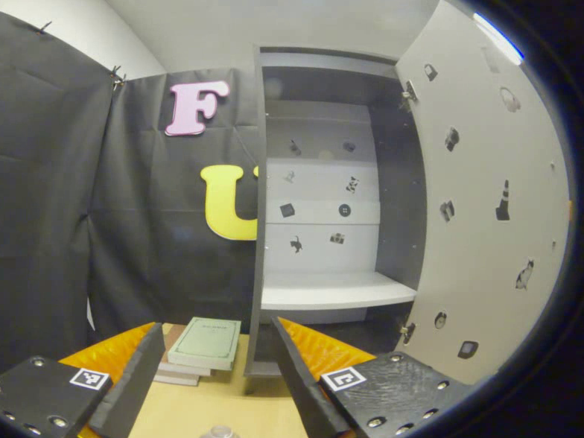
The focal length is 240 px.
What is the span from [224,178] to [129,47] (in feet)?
6.75

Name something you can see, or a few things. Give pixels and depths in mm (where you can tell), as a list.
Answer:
- desk [218, 407]
- cabinet [330, 232]: 754 mm

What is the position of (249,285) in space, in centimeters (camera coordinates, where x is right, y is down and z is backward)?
(-15.2, 29.7, -89.1)

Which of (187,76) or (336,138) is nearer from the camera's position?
(336,138)

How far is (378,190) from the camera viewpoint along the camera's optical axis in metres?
0.77

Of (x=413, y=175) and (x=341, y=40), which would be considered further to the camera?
(x=341, y=40)

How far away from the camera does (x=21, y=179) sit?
1.314 ft

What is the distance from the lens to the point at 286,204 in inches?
29.42

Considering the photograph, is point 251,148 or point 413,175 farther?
point 251,148

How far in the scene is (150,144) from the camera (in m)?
0.87

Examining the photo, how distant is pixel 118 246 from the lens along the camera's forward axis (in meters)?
0.81

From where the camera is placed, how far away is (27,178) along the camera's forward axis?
42.8cm

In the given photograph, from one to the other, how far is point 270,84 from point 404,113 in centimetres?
39.5

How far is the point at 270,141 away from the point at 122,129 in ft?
2.43

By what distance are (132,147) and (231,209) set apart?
22.71 inches

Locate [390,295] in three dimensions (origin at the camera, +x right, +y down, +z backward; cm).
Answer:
(24.2, 19.7, -50.1)

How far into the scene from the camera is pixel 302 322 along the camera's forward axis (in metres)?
0.75

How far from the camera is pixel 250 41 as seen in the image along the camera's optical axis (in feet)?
6.08
